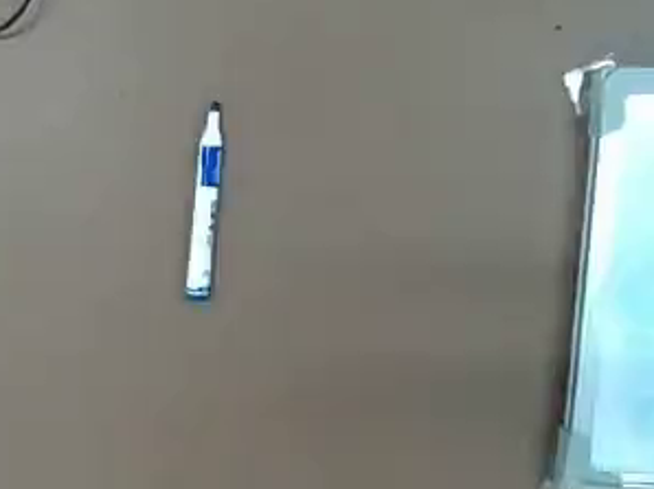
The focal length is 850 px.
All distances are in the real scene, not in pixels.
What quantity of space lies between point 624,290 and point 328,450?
0.23m

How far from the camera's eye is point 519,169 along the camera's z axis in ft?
2.01

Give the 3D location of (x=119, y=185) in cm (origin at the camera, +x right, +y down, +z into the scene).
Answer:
(-14.5, -4.2, 58.2)

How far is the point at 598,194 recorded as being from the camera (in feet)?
2.01

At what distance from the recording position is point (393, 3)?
593 millimetres

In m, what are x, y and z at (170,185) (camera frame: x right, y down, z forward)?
(-0.110, -0.041, 0.586)

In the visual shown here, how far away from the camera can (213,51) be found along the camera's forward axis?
58.1 cm

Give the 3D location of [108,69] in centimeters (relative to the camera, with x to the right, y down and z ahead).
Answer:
(-15.1, -12.2, 57.4)

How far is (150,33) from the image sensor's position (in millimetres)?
575

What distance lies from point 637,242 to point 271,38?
0.938 feet

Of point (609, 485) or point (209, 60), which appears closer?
point (209, 60)

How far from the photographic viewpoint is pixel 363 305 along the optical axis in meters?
0.61

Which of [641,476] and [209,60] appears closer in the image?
[209,60]

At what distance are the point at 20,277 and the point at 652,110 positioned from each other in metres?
0.45

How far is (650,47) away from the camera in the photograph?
0.62 m

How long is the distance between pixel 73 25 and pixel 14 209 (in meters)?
0.14

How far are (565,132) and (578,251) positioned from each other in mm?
82

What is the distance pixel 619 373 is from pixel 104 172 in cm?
38.4

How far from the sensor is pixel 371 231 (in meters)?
0.61

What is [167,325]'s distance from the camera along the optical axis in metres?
0.59

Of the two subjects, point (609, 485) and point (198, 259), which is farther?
point (609, 485)
